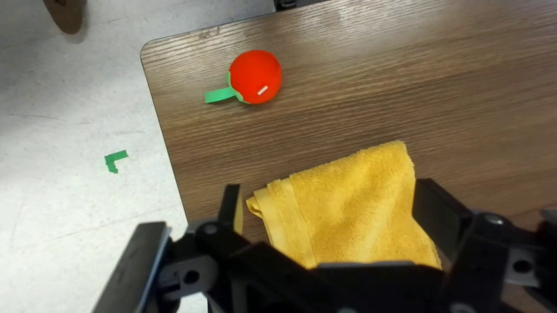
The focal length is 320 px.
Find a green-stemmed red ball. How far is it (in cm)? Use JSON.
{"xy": [257, 76], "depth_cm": 28.9}
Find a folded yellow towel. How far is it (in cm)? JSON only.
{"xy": [348, 213], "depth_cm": 34.2}
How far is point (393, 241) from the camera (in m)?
0.34
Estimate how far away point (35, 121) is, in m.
0.97
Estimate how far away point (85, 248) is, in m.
1.03
